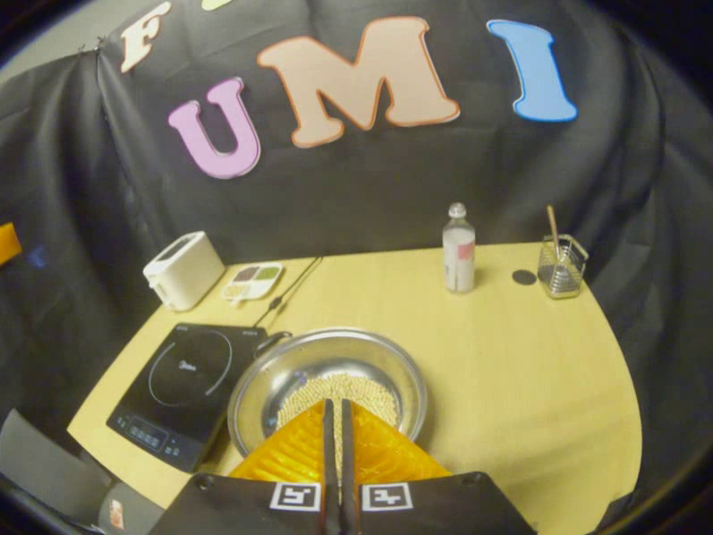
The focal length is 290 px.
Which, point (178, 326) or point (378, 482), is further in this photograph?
point (178, 326)

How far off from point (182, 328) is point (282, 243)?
375 mm

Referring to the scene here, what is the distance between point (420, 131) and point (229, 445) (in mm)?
736

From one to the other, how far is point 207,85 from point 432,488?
83.7 centimetres

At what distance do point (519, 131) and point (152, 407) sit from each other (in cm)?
92.0

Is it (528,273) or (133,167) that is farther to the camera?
(133,167)

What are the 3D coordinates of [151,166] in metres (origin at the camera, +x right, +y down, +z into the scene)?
(-0.612, -0.364, 0.661)

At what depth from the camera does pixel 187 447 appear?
0.874 feet

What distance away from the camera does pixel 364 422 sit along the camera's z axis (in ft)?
0.363

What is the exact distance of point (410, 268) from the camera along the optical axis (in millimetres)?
674

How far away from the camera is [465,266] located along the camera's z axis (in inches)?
20.30

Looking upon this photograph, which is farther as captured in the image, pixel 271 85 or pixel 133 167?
pixel 133 167

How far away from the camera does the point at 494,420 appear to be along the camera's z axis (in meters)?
0.301

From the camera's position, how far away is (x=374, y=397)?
0.380m

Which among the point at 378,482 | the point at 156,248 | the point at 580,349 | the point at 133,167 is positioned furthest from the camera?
the point at 156,248

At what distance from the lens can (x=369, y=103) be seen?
20.12 inches

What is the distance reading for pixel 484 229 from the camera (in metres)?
0.656

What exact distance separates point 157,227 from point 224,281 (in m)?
0.352

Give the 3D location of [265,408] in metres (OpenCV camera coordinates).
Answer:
(-0.130, 0.230, 0.353)

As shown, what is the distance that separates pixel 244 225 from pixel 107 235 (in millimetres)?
531

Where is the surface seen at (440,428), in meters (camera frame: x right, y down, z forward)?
(0.116, 0.238, 0.314)

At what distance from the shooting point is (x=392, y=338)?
0.489 meters

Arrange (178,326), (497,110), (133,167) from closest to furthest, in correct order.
1. (497,110)
2. (178,326)
3. (133,167)
